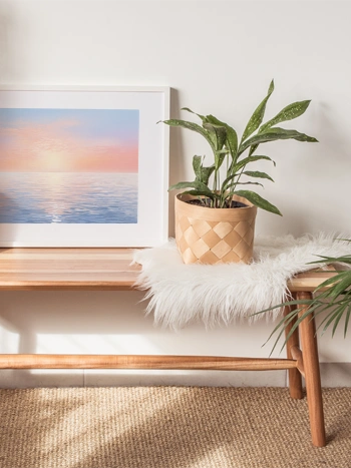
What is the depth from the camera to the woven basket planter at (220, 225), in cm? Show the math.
Edges: (174, 228), (254, 228)
Real size across the view: about 22.9 cm
Size in the image = 254 - 174 = 80 px
Focal length: about 740 px
Depth = focal length * real size / size in the image = 740 * 22.9 / 80 = 211.8 cm
